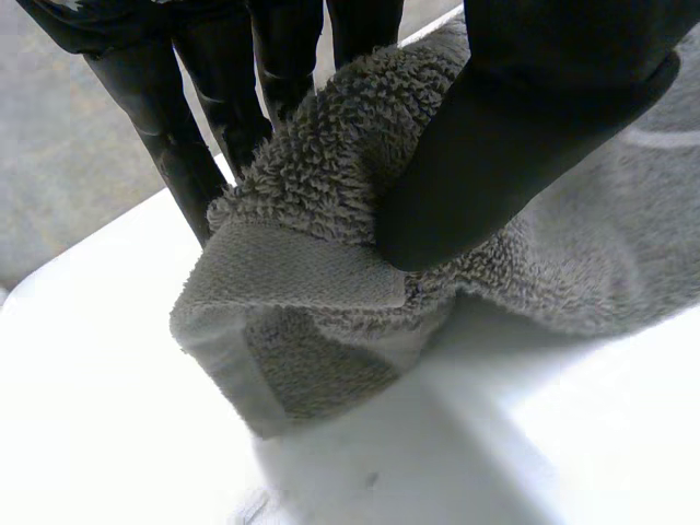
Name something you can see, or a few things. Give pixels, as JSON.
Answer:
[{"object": "towel", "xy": [317, 273]}]

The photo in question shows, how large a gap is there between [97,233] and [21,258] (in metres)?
0.113

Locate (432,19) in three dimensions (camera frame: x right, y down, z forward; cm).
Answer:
(13.7, -41.7, 71.8)

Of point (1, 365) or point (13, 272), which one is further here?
point (13, 272)

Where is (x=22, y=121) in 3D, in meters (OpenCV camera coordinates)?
(-0.421, -0.185, 0.545)

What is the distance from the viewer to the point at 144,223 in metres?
0.564

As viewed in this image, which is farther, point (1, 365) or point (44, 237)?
point (44, 237)

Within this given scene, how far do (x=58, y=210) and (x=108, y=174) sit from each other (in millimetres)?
86

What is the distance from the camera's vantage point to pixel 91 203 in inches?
24.25

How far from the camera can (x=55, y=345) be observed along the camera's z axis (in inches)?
15.85

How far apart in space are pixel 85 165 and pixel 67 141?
3.7 centimetres

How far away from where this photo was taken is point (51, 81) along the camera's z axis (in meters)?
0.541

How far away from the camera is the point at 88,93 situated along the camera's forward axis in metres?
0.561

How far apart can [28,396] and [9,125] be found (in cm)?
38.3

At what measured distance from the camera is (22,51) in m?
0.519

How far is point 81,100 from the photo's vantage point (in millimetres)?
562

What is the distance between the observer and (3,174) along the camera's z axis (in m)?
0.559
